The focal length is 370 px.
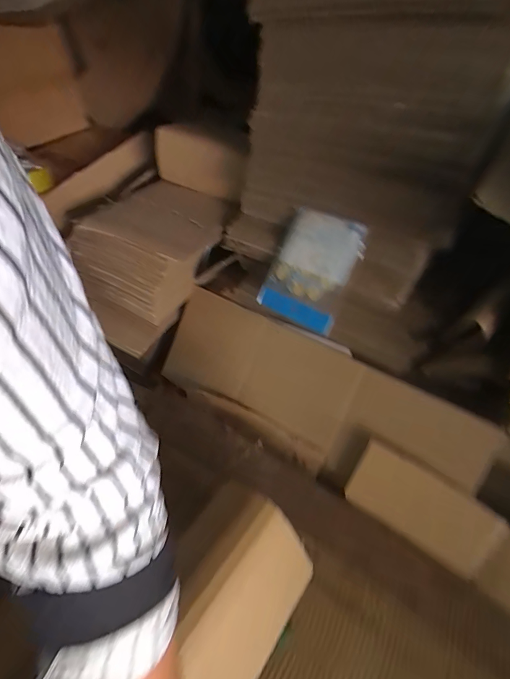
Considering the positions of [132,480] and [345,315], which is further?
[345,315]

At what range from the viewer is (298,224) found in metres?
0.59

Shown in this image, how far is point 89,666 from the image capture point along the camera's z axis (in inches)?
8.80

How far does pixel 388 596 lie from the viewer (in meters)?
0.45

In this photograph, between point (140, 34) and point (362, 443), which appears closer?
point (362, 443)

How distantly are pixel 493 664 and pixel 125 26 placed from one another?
1.54 metres

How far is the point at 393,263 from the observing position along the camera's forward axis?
0.53 meters

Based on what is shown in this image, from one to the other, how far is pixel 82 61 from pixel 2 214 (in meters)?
1.37

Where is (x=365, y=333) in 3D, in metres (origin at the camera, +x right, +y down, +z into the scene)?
(0.183, -0.010, 0.609)

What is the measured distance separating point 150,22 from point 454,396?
1207mm

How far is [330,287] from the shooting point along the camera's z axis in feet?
1.84

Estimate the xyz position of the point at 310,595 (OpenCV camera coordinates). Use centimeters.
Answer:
(6.8, 31.4, 45.0)

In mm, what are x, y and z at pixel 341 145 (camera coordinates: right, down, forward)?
(118, -264, 500)

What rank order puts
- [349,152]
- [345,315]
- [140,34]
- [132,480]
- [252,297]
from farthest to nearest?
[140,34], [252,297], [345,315], [349,152], [132,480]

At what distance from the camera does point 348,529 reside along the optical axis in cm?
50.8

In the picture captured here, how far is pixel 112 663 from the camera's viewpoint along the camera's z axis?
22.7 cm

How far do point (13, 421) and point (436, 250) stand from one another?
1.668 ft

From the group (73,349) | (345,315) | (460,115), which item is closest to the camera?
(73,349)

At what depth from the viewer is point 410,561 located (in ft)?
1.56

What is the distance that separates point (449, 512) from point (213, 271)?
0.55 m

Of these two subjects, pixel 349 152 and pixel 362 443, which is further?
pixel 362 443

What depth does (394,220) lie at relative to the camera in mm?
514

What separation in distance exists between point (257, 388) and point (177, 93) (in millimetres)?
1277
